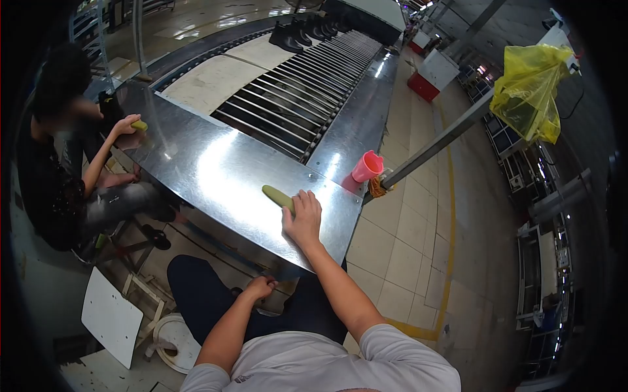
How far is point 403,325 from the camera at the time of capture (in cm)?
132.8

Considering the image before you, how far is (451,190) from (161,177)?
2.936m

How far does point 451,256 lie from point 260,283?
2140 millimetres

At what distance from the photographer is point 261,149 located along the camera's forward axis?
24.25 inches

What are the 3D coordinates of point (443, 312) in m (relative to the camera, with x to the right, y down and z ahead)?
(1.320, 1.163, 1.549)

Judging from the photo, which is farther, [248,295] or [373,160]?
[373,160]

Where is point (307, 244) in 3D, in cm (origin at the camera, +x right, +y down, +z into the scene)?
(-2.3, 10.6, 49.2)

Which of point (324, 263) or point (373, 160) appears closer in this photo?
point (324, 263)

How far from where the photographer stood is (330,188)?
2.144 ft

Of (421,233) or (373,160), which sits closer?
(373,160)

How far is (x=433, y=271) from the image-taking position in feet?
5.490

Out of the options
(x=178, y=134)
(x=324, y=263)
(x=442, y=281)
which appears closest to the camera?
(x=324, y=263)

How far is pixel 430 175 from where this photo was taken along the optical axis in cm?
218.9

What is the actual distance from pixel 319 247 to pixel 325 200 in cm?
17.8

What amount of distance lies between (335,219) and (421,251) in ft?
4.938

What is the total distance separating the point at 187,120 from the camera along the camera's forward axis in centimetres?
56.6

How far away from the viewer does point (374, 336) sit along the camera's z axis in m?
0.314

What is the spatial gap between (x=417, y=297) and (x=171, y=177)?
193.1cm

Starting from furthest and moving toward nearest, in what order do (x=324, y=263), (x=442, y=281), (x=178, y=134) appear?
(x=442, y=281), (x=178, y=134), (x=324, y=263)

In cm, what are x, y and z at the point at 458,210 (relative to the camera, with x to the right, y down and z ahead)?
(186.1, 11.6, 216.0)

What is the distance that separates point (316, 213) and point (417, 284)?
5.088 ft

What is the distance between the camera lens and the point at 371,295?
1377 millimetres

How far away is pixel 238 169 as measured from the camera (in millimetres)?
573
